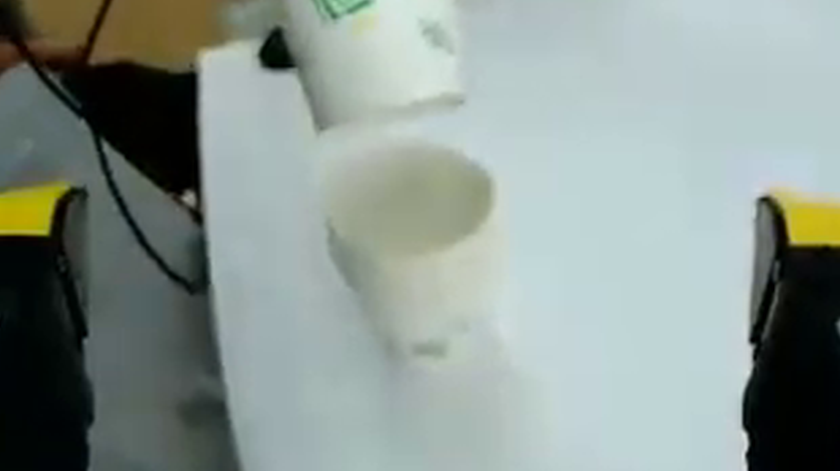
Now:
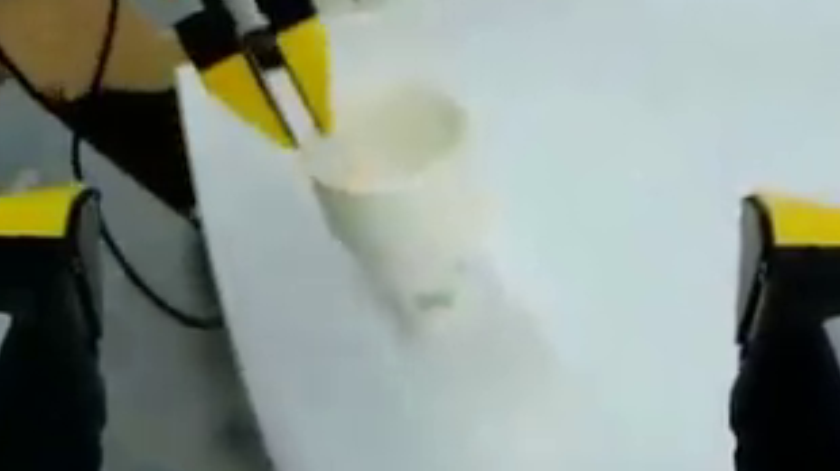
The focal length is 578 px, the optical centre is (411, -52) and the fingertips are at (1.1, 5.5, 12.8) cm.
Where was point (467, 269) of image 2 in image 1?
[468, 327]
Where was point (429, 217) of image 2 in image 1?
[436, 276]
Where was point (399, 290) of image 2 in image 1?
[395, 335]
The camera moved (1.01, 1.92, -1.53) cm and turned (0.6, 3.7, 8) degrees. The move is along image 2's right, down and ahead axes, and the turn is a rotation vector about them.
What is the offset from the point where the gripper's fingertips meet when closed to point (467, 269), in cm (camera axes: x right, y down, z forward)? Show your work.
In image 1: (468, 327)
Lens distortion: too large to triangulate
Depth ≈ 28.8 cm
Right of the camera ≈ 3.1 cm
Down from the camera ≈ 18.1 cm
From the fingertips = (right, down, depth) − fingertips = (3.1, 18.1, 28.8) − (1.1, 5.5, 12.8) = (2.0, 12.6, 16.0) cm
Between the fingers? no
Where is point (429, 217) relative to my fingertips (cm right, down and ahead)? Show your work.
In image 1: (436, 276)
Lens distortion: too large to triangulate
Depth ≈ 21.5 cm
Right of the camera ≈ 0.7 cm
Down from the camera ≈ 10.9 cm
From the fingertips = (right, down, depth) − fingertips = (0.7, 10.9, 21.5) − (1.1, 5.5, 12.8) = (-0.4, 5.4, 8.7) cm
Between the fingers? no
